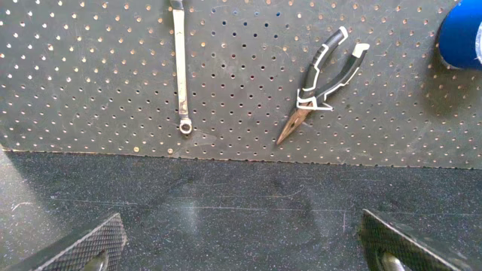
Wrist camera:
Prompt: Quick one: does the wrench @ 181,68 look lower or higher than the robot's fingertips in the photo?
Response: higher

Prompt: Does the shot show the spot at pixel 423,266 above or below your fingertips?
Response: below

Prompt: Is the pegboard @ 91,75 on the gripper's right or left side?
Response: left

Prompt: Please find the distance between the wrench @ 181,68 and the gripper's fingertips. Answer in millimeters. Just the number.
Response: 256

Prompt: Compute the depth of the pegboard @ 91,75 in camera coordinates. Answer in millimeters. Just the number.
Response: 328

